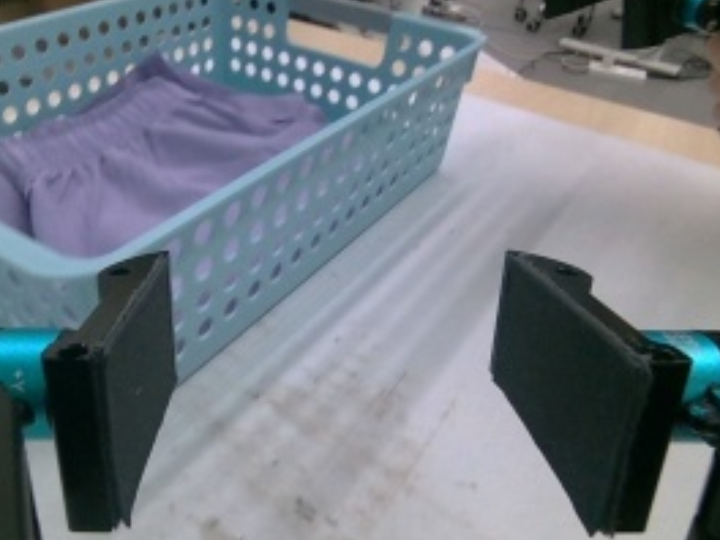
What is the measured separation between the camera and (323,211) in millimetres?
271

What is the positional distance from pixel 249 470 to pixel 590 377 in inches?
5.95

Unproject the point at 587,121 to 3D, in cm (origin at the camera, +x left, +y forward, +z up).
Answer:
(-18.0, 50.4, 11.9)

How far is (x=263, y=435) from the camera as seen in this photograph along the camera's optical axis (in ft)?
0.717

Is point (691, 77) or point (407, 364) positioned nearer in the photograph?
point (407, 364)

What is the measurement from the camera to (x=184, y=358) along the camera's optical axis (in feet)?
0.733

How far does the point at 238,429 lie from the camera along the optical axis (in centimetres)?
21.9

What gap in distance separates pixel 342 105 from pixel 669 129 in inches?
10.64

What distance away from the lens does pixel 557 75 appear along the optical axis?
2.534 m

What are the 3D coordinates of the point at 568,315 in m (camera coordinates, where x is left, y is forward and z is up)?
(-0.030, 0.091, -0.007)

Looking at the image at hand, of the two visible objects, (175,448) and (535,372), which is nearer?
(535,372)

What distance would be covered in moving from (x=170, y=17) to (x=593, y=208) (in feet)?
0.994

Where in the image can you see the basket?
(279,222)

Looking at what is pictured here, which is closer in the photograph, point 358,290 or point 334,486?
point 334,486

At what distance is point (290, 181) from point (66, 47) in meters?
0.205

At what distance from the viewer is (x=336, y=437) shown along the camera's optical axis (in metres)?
0.223

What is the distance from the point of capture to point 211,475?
0.665ft

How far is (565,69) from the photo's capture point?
2.601 meters
